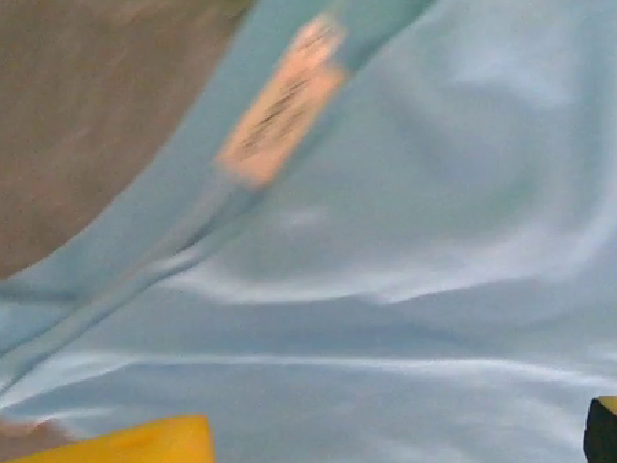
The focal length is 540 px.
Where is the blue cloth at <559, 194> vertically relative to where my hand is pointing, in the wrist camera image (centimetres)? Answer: up by 0.5 cm
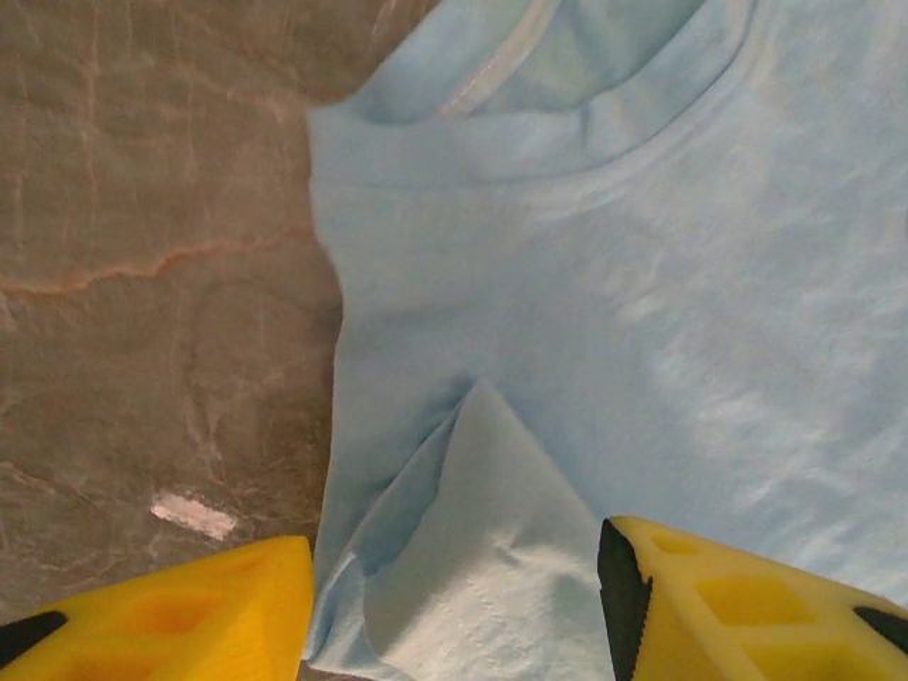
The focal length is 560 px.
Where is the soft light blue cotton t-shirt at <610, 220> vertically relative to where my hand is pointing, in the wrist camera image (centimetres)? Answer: up by 3.7 cm
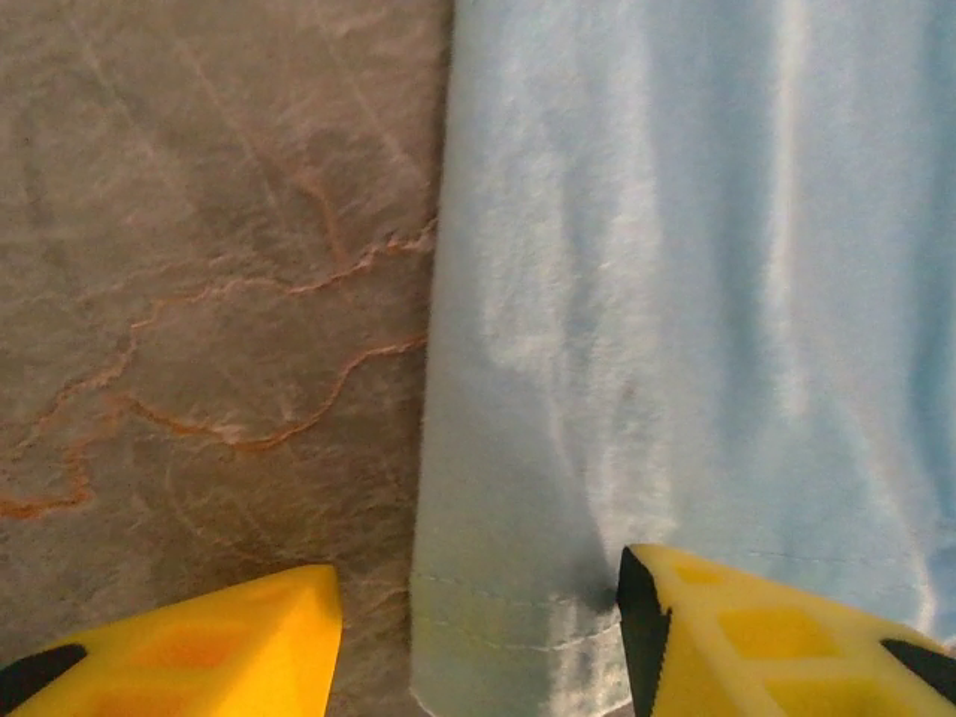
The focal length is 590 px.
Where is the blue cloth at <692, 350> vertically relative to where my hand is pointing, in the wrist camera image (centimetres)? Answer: up by 2.9 cm
